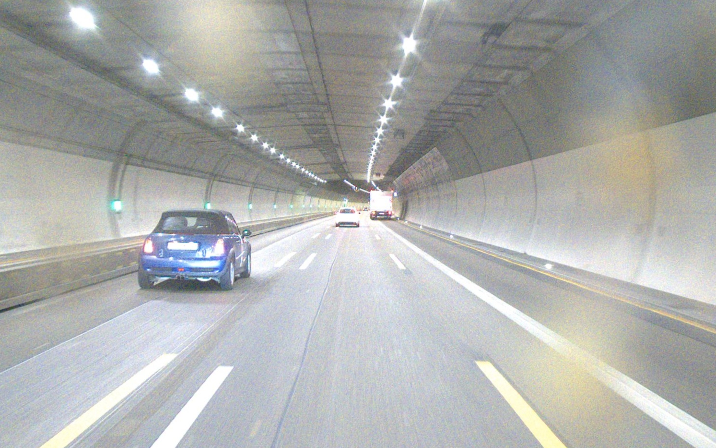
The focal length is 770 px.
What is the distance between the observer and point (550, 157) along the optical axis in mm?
22980

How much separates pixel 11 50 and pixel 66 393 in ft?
43.6

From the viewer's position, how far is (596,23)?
48.7ft

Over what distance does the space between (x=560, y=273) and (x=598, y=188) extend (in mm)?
2489

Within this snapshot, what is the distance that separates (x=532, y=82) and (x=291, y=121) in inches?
672

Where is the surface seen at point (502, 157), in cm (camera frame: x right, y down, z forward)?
(558, -244, 2975)

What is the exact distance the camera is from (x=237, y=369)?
24.2 feet

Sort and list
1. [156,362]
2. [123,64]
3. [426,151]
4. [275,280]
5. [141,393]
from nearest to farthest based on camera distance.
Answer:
1. [141,393]
2. [156,362]
3. [275,280]
4. [123,64]
5. [426,151]

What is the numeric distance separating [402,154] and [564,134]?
35016 mm

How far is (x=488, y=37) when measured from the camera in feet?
54.1

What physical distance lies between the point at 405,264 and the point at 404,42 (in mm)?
6035

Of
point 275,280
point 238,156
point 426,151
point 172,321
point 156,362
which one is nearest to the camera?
point 156,362

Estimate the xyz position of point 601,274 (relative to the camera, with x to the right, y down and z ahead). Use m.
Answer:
(5.35, 1.05, 16.90)

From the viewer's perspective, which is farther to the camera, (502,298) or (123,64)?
(123,64)

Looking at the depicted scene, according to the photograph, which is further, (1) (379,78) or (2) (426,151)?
(2) (426,151)

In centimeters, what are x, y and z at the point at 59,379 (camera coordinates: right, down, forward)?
(-262, 130, 691)

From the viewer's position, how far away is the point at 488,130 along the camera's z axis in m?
29.8

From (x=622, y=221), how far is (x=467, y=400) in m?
12.1

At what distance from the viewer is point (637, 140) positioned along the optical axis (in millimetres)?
16005

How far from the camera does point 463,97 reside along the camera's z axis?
26.3 m

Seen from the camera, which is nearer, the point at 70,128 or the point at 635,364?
the point at 635,364

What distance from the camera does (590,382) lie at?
689cm

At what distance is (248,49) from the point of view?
1956 cm
